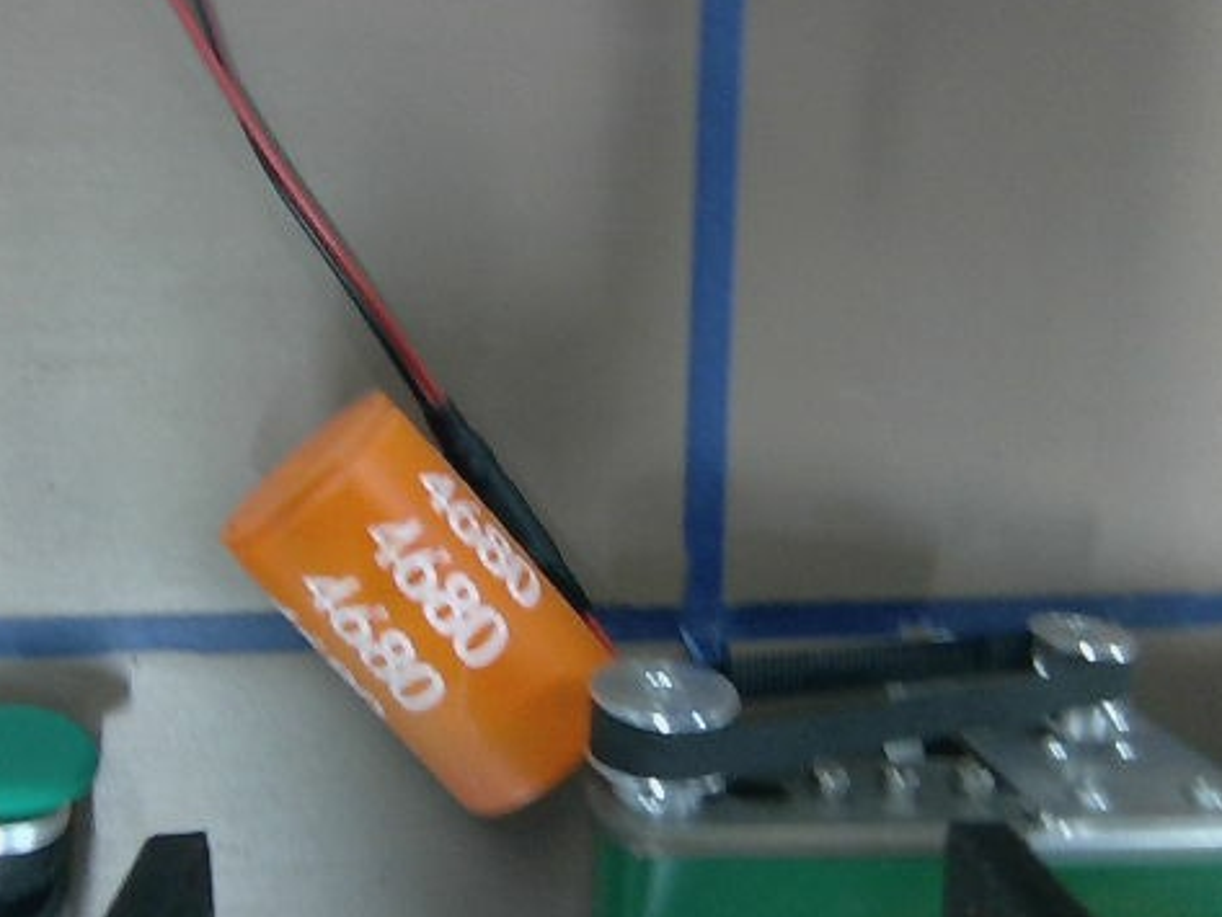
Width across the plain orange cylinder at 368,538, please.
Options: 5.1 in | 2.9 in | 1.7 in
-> 1.7 in
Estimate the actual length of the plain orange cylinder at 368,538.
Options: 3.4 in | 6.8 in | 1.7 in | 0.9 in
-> 3.4 in
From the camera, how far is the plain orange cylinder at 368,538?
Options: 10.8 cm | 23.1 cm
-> 23.1 cm
